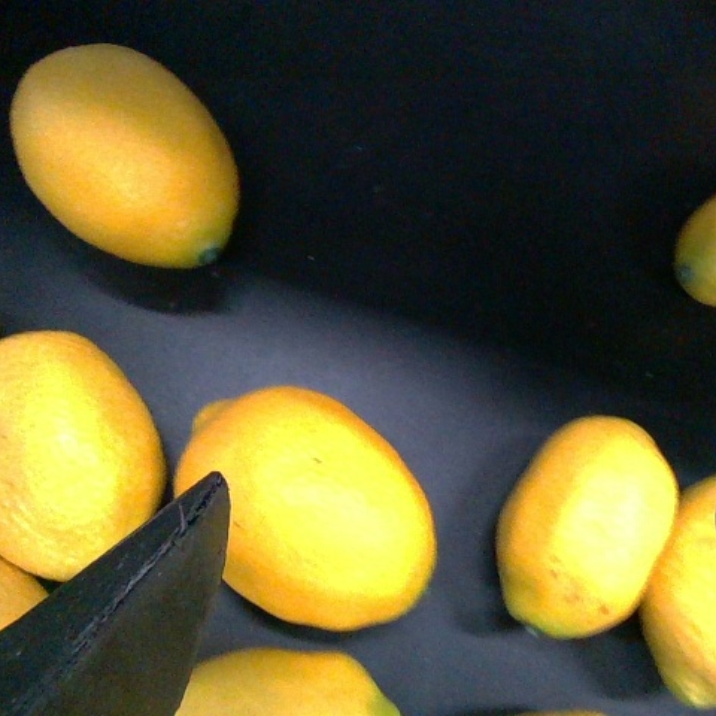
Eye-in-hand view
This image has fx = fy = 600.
How much do I need to move up or down, in my own frame, to center the gripper on the small yellow fruit seen at (583, 525)?
(A) 7.0 centimeters up
(B) 7.0 centimeters down
(B) 7.0 centimeters down
Is the lemon seen at (54, 451) to the gripper's left or to its right?
(A) left
(B) right
(A) left
Right or left: which way to slide the gripper toward the small yellow fruit seen at (583, 525)?
(A) right
(B) left
(A) right
How far ahead of the fingertips is the small yellow fruit seen at (583, 525), measured along the gripper's pointing direction?
(A) 6.3 centimeters
(B) 12.2 centimeters
(A) 6.3 centimeters
how far ahead of the gripper tips is the lemon seen at (54, 451) along its axis
(A) 3.3 centimeters
(B) 5.5 centimeters
(B) 5.5 centimeters
